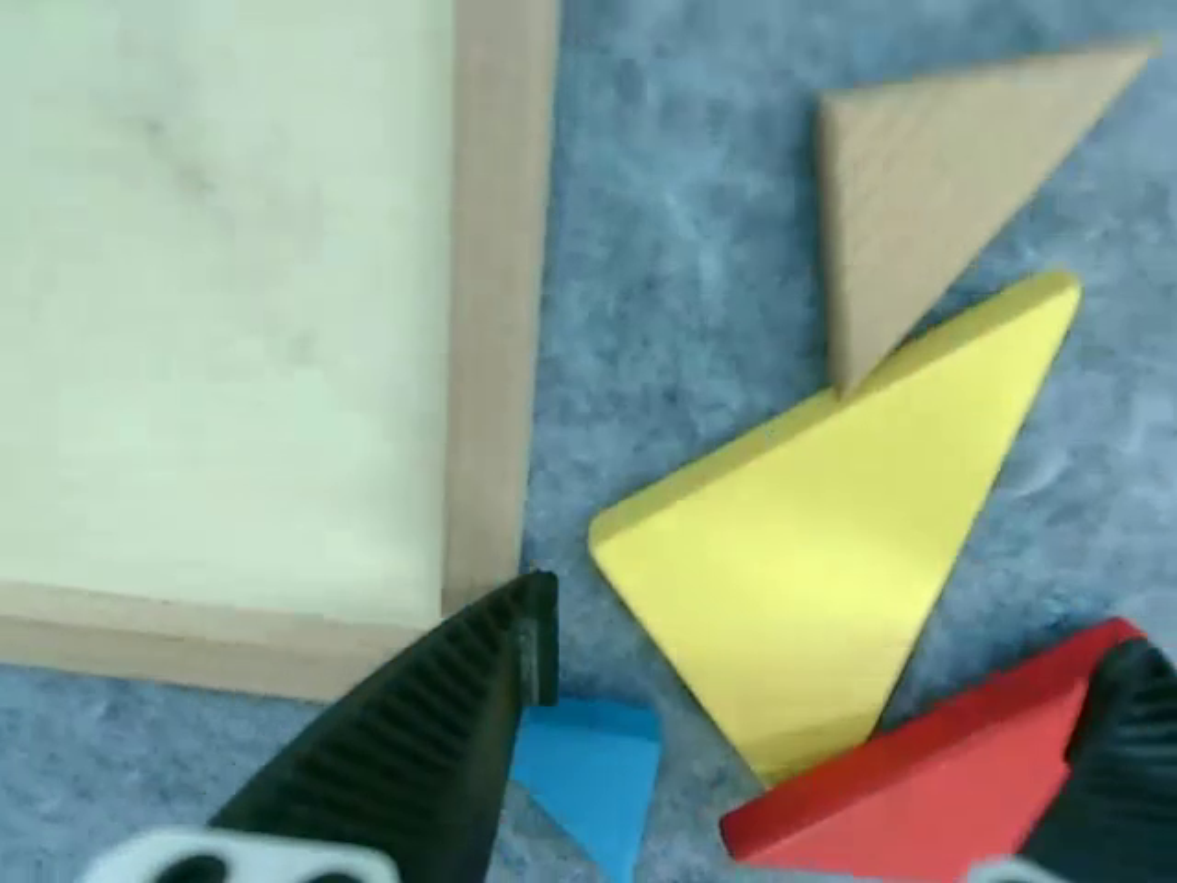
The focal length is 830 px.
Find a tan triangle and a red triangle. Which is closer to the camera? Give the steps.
Tan triangle: pixel (929, 160), depth ≈ 8.8 cm
Red triangle: pixel (946, 791), depth ≈ 11.8 cm
Compare the depths: 8.8 < 11.8
Answer: tan triangle
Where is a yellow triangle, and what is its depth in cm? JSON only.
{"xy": [782, 565], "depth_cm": 11.1}
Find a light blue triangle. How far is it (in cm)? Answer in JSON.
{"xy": [585, 755], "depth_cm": 12.6}
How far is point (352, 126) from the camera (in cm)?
9.3
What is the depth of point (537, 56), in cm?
8.5
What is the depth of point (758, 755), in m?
0.13
